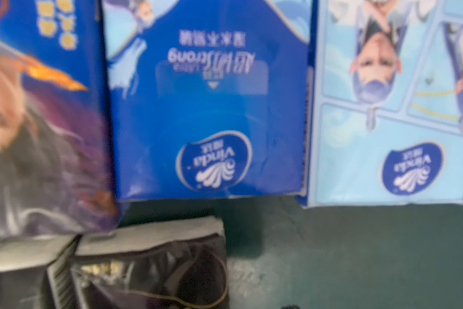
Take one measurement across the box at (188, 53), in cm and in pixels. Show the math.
Actual size ≈ 5.0 cm
Endpoints: (106, 53), (307, 53)
Apparent size = 307 - 106 = 201 px
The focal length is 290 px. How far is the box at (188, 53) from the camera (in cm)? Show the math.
Depth = focal length × actual size / apparent size = 290 × 5.0 / 201 = 7.2 cm
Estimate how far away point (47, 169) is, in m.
0.07
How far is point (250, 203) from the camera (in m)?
0.11
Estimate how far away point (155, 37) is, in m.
0.07
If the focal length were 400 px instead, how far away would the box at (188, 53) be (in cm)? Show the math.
Depth = focal length × actual size / apparent size = 400 × 5.0 / 201 = 10.0 cm
